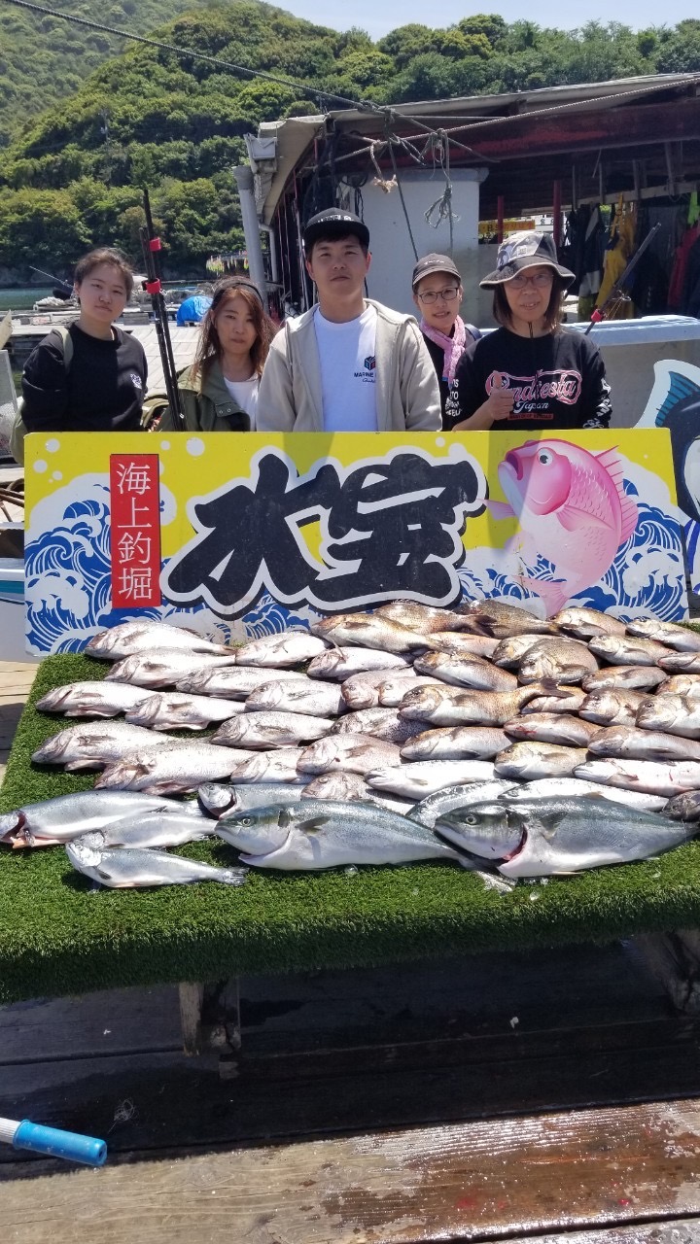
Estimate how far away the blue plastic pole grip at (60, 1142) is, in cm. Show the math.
Endpoints: (1, 1130), (107, 1154)
True size ≈ 23.1 cm
Size in the image = √((107 - 1)² + (1154 - 1130)²) = 109 px
Focal length ≈ 870 px
Distance = focal length × true size / size in the image = 870 × 23.1 / 109 = 184.4 cm
